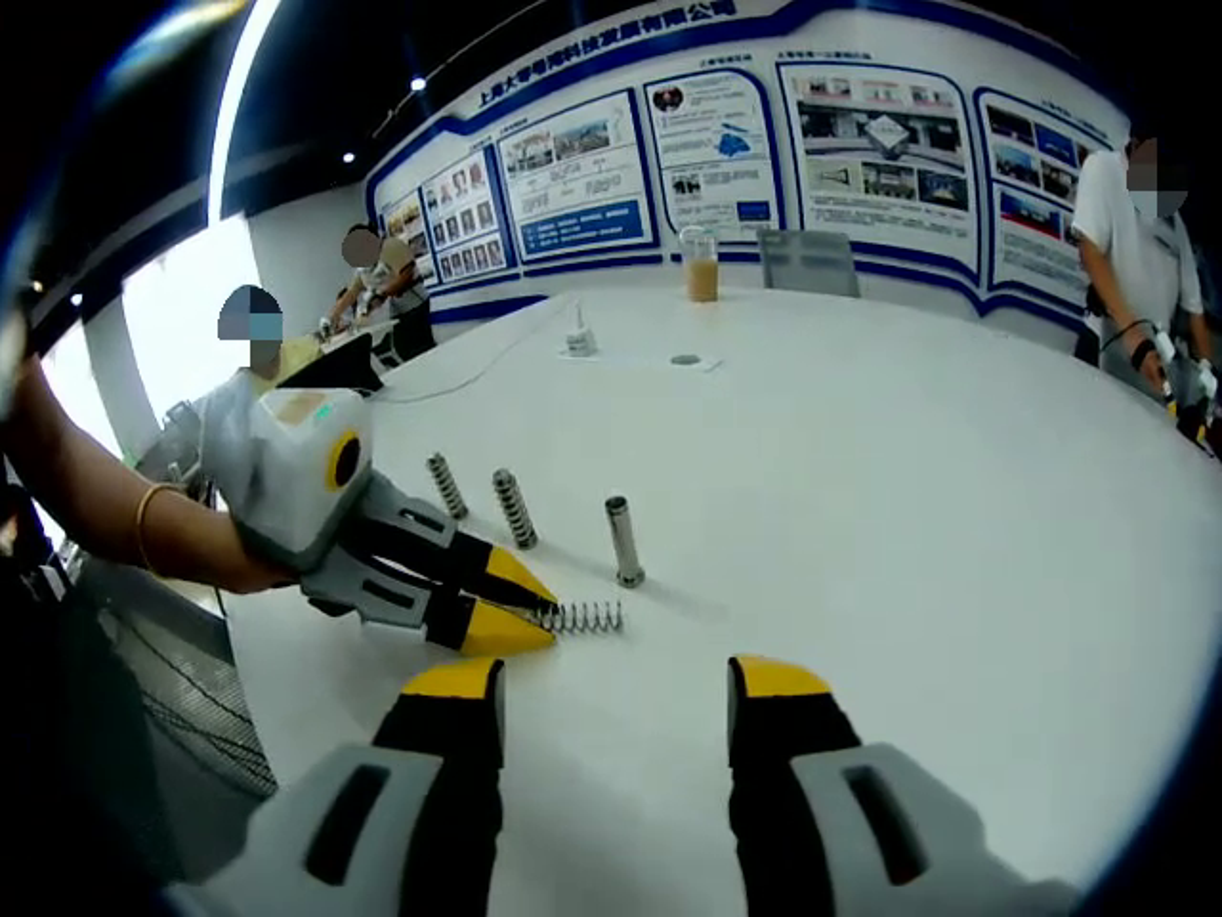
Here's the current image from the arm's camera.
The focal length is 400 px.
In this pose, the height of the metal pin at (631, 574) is 5.7 centimetres.
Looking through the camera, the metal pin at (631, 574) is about 22.2 centimetres away.
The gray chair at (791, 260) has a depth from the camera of 141.3 centimetres.
